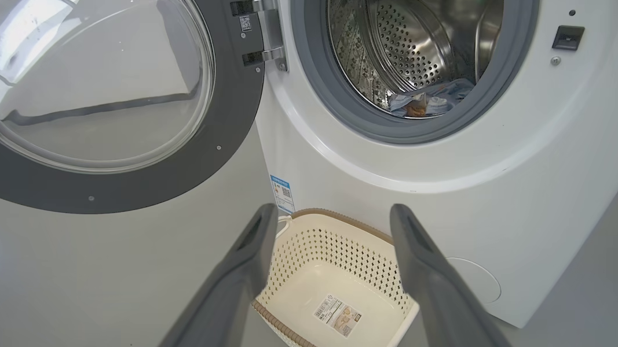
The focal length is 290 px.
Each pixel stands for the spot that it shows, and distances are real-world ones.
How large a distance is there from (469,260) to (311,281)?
296mm

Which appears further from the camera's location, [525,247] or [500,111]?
[525,247]

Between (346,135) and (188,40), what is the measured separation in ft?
0.88

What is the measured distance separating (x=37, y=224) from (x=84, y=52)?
766 mm

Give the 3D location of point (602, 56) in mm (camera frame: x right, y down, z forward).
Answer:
(255, -101, 220)

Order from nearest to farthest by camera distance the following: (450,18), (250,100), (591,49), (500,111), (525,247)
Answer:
(591,49) < (500,111) < (525,247) < (250,100) < (450,18)

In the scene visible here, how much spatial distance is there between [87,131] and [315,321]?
17.77 inches

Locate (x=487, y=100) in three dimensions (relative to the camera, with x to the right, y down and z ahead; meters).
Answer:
(0.203, -0.083, 0.306)

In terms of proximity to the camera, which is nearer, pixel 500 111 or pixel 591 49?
pixel 591 49

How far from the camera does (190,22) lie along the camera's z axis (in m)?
0.36

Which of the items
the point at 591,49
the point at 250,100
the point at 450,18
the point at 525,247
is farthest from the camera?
the point at 450,18

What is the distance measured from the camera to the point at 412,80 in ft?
2.16

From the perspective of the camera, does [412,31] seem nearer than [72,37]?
No

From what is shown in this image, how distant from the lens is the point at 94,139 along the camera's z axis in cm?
37.1

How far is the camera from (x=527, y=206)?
1.052 feet

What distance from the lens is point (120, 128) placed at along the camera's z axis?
0.38 metres

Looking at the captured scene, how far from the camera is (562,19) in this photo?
0.23 m

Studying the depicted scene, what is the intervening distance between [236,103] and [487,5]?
506 millimetres

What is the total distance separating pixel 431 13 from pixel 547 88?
40.0cm

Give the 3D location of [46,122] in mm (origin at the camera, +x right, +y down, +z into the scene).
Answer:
(-305, -59, 332)

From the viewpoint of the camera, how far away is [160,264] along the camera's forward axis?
0.66m

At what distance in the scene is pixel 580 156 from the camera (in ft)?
0.86

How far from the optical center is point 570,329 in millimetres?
435
